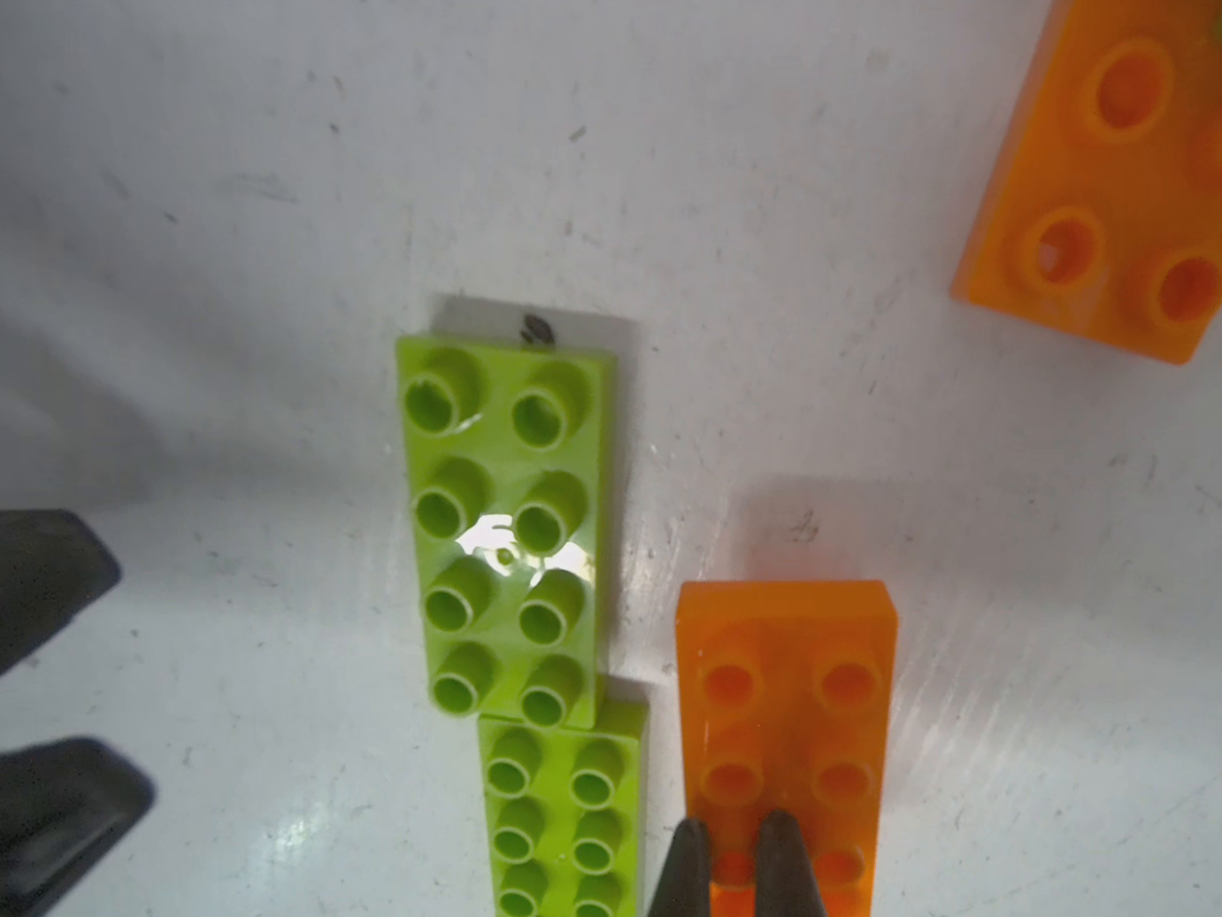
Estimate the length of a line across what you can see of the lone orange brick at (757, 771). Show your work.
Actual size: about 2.9 cm
Endpoints: (683, 772), (884, 770)
Apparent size = sqrt((884 - 683)^2 + (772 - 770)^2) = 201 px
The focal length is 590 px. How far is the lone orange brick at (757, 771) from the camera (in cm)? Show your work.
Depth = focal length * actual size / apparent size = 590 * 2.9 / 201 = 8.5 cm
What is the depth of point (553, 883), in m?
0.121
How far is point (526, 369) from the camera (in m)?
0.086
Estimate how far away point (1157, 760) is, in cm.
11.4
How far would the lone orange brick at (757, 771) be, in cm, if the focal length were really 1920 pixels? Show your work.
Depth = focal length * actual size / apparent size = 1920 * 2.9 / 201 = 27.7 cm
